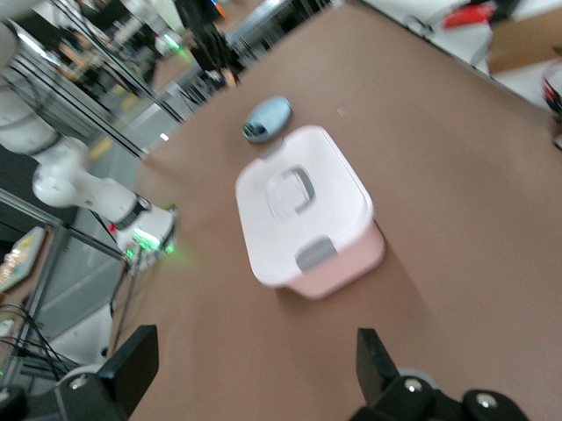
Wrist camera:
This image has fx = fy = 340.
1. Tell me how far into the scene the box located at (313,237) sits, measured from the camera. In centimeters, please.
54.8
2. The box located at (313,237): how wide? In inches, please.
9.1
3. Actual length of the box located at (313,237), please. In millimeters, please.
327
